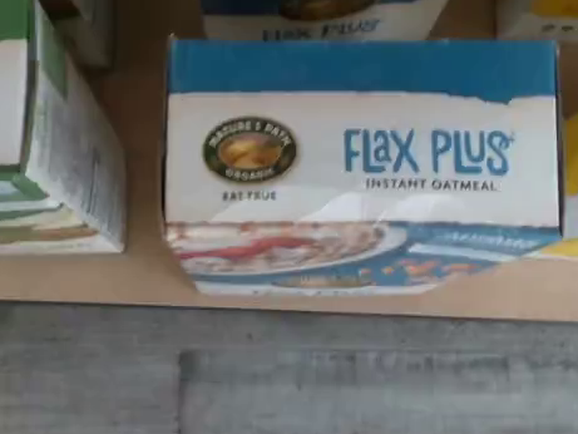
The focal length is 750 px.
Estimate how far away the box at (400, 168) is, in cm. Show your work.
Real size ≈ 12.2 cm
Endpoints: (166, 168), (558, 168)
Size in pixels = 558 − 166 = 392 px
Distance from the camera = focal length × real size / size in pixels = 750 × 12.2 / 392 = 23.3 cm
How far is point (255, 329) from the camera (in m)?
0.51
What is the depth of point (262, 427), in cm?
50.4
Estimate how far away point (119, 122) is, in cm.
44.5
